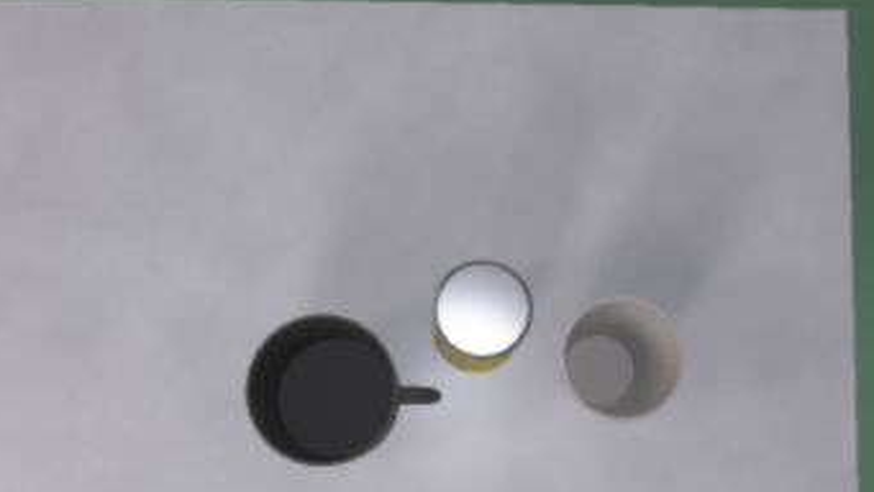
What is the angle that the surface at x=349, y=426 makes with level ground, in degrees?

0

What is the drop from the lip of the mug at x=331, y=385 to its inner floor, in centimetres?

10.8

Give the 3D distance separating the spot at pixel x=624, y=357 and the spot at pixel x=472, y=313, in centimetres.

16.9

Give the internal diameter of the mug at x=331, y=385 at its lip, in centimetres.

9.5

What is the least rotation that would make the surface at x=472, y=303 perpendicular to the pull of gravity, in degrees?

0

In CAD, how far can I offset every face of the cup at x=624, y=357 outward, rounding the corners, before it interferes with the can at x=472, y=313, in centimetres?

2.3

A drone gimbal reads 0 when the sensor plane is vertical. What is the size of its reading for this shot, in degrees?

79

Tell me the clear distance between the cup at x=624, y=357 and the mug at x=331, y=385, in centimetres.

8.3

